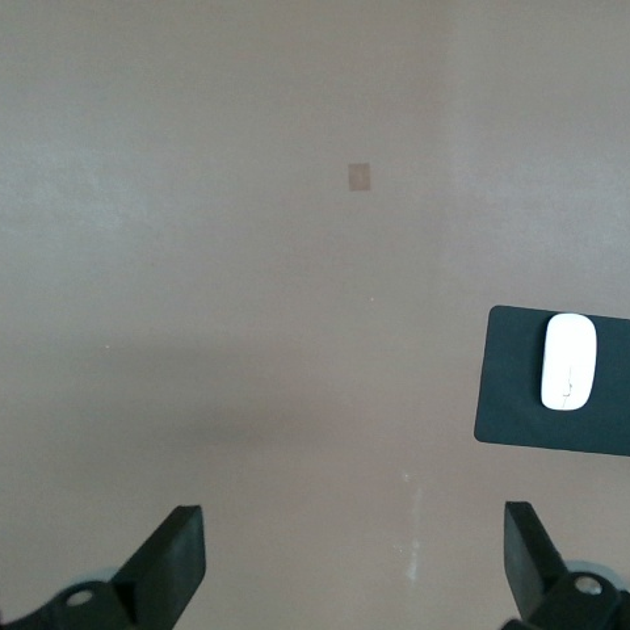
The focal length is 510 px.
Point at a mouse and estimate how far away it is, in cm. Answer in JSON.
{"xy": [568, 361], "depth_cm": 57.1}
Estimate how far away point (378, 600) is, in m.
0.620
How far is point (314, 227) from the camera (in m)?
0.571
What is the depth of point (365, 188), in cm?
56.7
